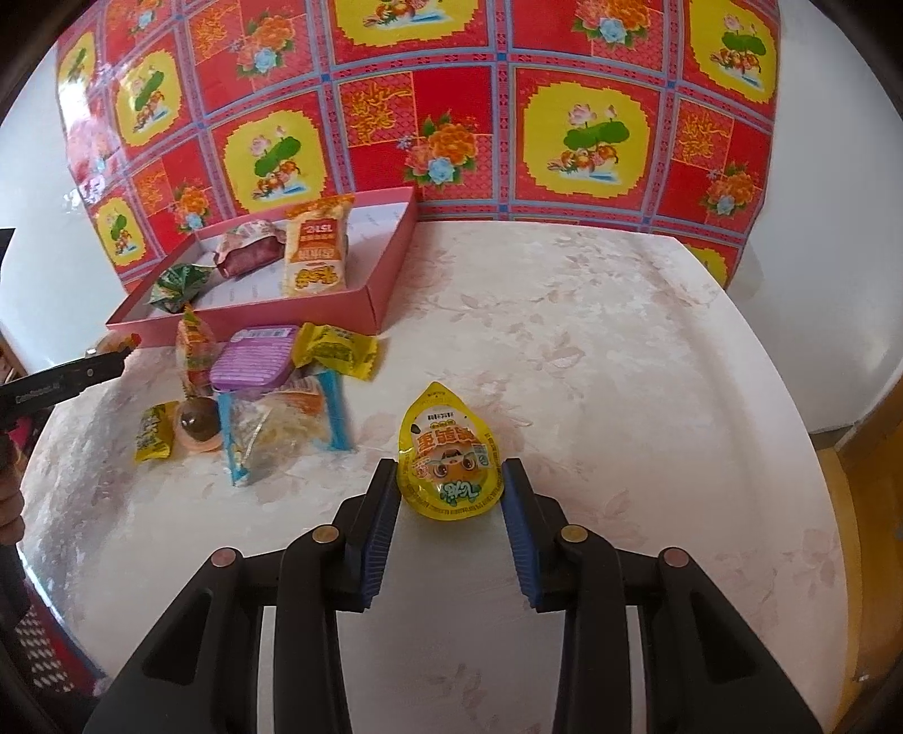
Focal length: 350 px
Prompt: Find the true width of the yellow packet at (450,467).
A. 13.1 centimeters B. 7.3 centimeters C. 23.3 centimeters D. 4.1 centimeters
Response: D.

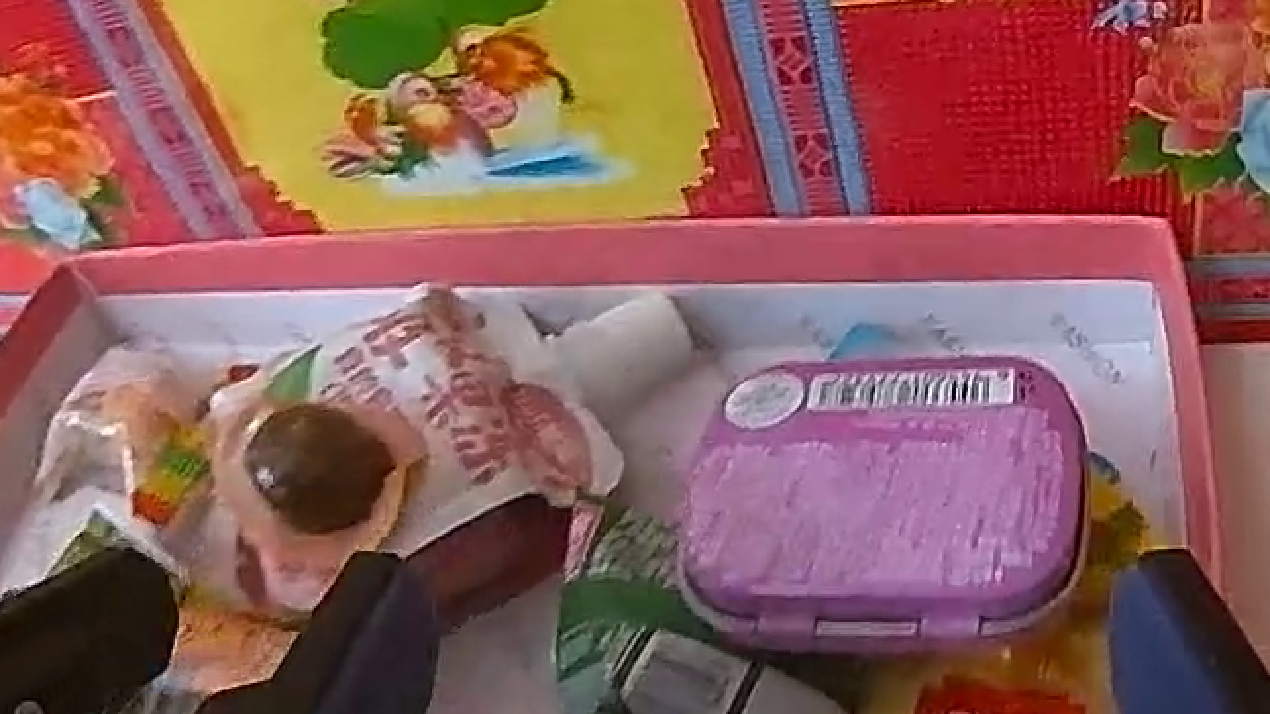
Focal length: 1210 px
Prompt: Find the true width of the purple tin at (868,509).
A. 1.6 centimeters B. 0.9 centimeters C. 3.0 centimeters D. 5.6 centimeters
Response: D.

